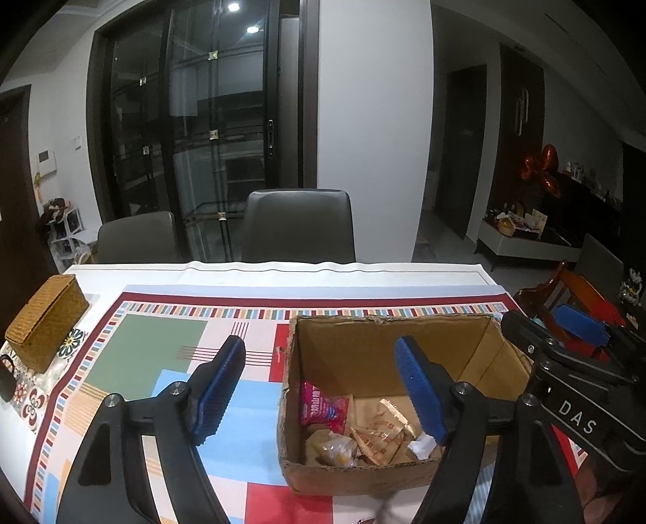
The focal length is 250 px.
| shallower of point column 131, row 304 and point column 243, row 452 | point column 243, row 452 |
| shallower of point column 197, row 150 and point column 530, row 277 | point column 197, row 150 |
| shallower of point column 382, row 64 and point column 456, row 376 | point column 456, row 376 |
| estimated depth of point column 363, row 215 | 1294 millimetres |
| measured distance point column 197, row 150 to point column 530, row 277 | 3003 millimetres |
